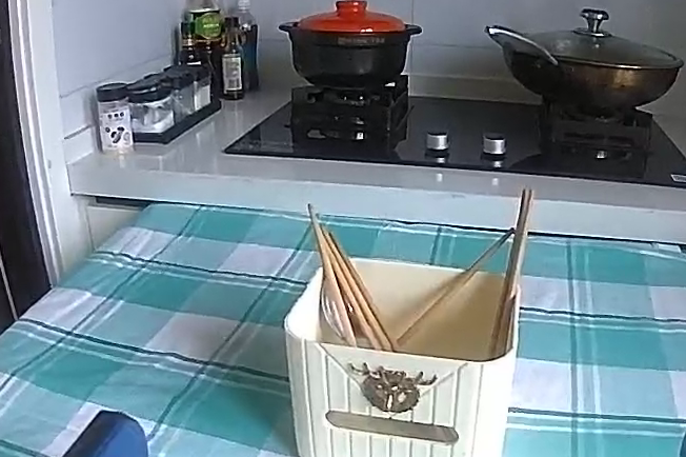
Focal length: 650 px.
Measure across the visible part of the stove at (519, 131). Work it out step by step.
True size ~ 74.9 cm
Endpoints: (273, 112), (674, 143)
Size in pixels = sqrt((674 - 273)**2 + (143 - 112)**2) = 402 px
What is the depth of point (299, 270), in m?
0.770
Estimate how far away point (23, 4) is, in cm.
77.0
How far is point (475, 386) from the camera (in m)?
0.417
